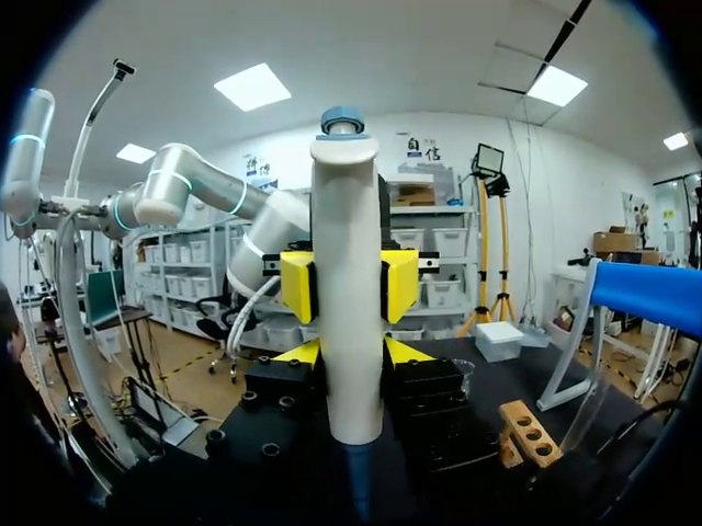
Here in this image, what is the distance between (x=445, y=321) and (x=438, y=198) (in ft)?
4.05

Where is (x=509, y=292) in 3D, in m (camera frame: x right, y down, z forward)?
(1.657, 0.389, 2.076)

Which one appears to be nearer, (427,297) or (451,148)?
(427,297)

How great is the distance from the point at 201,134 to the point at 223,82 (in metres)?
1.24

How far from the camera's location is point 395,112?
7.509 ft

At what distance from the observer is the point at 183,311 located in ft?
7.49

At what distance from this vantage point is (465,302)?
6.184ft

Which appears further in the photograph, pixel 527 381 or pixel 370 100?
pixel 370 100

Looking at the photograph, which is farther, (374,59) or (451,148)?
(451,148)

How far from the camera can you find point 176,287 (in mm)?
2317

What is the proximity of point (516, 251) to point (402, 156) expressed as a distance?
5.313 feet

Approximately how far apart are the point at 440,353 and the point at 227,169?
10.690 feet

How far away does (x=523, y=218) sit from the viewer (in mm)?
2049

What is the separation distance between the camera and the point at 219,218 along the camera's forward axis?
7.240 feet

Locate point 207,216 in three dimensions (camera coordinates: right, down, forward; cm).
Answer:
(-160.2, -42.9, 212.0)

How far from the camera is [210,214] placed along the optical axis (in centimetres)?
211.1

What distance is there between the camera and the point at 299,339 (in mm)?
2017

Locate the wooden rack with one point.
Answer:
[527, 433]
